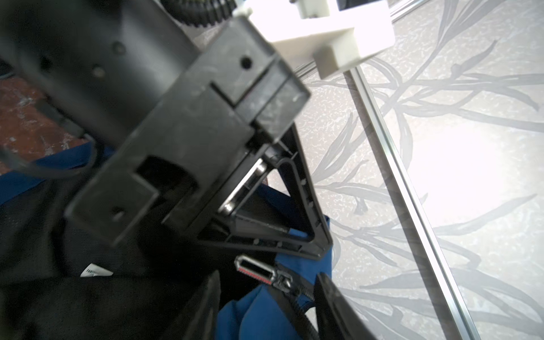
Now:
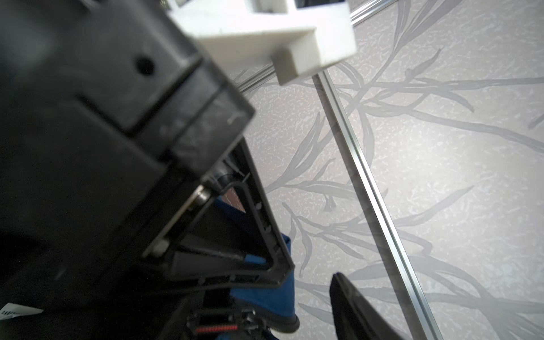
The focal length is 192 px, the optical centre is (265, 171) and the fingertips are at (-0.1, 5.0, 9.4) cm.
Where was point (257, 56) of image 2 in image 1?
[302, 54]
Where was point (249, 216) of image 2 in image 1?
[292, 194]
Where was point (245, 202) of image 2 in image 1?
[290, 179]
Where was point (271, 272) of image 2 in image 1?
[312, 244]
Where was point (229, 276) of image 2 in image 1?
[277, 242]
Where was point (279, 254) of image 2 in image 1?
[320, 229]
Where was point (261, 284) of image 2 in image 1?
[304, 254]
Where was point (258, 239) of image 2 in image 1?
[299, 216]
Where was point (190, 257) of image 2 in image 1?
[246, 224]
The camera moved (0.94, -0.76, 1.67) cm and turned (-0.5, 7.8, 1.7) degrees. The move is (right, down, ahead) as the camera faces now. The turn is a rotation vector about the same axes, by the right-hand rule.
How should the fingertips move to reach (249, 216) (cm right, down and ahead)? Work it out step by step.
Same point in image 1: (292, 194)
Lens distortion: small
With the camera's turn undone = (292, 194) rotated by (0.5, -7.8, -1.7) degrees = (266, 192)
Disparity in y = 192 - 216 = -24 px
Pixels from centre = 192 - 171 = 21 px
Depth = (focal length · move down - pixels from centre · move ahead) / disparity = (192 · (-0.76) - 21 · 1.67) / (-24) = (-145.92 - 35.07) / (-24) = -180.99 / (-24) = 7.5 cm
Right of the camera = (x - centre x) · depth / focal length = (249 - 265) · 7.5 / 192 = -0.6 cm
Down from the camera = (y - centre y) · depth / focal length = (216 - 171) · 7.5 / 192 = 1.8 cm
Offset = (right, down, depth) - fingertips = (-0.6, 1.8, 7.5) - (-0.1, 5.0, 9.4) = (-0.5, -3.2, -1.9) cm
Is that point where the fingertips would close? no
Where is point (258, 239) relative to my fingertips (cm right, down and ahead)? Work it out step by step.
Same point in image 1: (299, 216)
Lens distortion: small
With the camera's turn undone = (299, 216) rotated by (0.5, -7.8, -1.7) degrees = (274, 213)
Disparity in y = 213 - 239 = -26 px
Pixels from centre = 213 - 171 = 42 px
Depth = (focal length · move down - pixels from centre · move ahead) / disparity = (192 · (-0.76) - 42 · 1.67) / (-26) = (-145.92 - 70.14) / (-26) = -216.06 / (-26) = 8.3 cm
Right of the camera = (x - centre x) · depth / focal length = (258 - 265) · 8.3 / 192 = -0.3 cm
Down from the camera = (y - centre y) · depth / focal length = (239 - 171) · 8.3 / 192 = 2.9 cm
Offset = (right, down, depth) - fingertips = (-0.3, 2.9, 8.3) - (-0.1, 5.0, 9.4) = (-0.2, -2.1, -1.1) cm
Is that point where the fingertips would close? no
